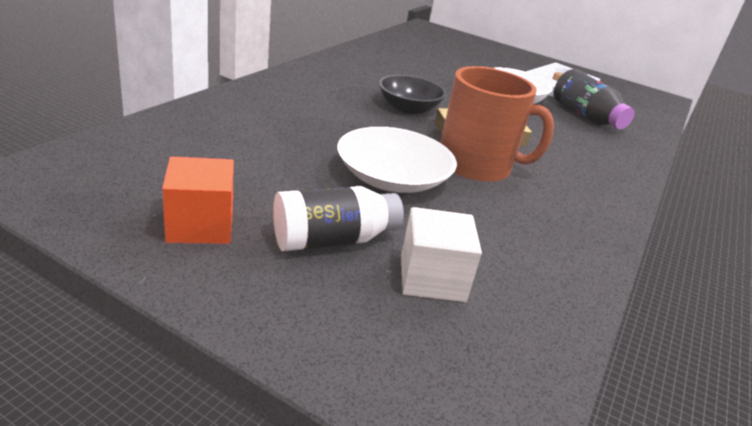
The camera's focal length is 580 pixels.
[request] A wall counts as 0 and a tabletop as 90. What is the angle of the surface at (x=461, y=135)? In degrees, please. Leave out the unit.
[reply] 0
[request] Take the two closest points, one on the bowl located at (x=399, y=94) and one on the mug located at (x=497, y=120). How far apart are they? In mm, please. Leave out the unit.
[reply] 63
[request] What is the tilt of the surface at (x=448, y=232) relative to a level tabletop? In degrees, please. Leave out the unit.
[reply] 0
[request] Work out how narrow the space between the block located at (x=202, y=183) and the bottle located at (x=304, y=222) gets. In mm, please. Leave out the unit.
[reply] 32
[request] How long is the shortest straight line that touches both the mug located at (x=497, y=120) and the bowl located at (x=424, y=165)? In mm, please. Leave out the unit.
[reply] 9
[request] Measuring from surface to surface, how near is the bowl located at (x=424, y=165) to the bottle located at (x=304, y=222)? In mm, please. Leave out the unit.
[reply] 28
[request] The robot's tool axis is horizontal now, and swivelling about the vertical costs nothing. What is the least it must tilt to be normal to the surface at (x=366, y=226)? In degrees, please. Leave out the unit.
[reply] 9
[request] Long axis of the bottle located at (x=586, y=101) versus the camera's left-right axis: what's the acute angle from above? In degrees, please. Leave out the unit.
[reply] 64
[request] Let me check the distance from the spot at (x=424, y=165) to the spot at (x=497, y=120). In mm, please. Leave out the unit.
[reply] 86
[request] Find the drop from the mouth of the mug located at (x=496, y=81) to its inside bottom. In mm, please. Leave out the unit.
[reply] 91
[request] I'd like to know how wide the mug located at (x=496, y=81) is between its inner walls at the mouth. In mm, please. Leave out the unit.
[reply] 72
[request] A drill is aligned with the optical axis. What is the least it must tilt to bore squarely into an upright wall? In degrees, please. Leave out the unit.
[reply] 32
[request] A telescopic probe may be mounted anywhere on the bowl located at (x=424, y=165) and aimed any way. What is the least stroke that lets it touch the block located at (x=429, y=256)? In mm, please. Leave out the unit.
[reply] 72
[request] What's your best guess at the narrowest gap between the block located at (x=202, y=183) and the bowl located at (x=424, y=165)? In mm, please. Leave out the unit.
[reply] 109
